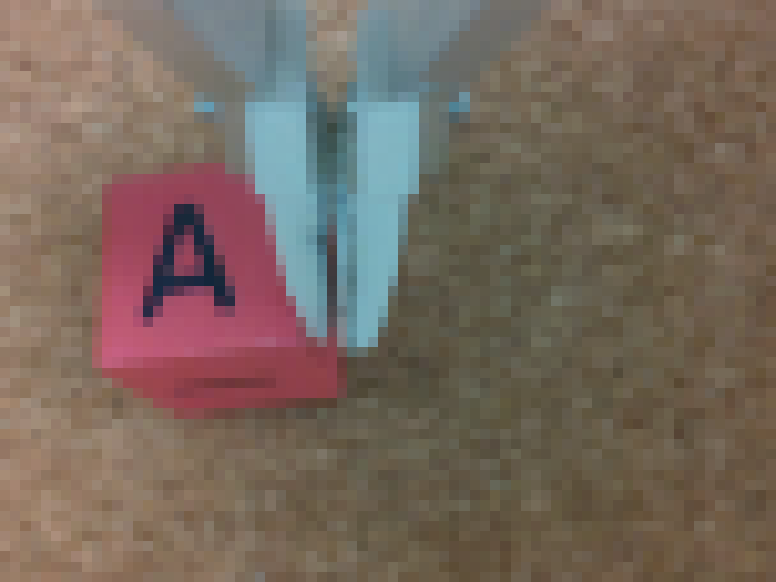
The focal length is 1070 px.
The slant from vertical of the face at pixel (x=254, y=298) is 41 degrees.
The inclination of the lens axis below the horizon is 69 degrees.
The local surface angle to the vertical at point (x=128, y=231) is 11 degrees.
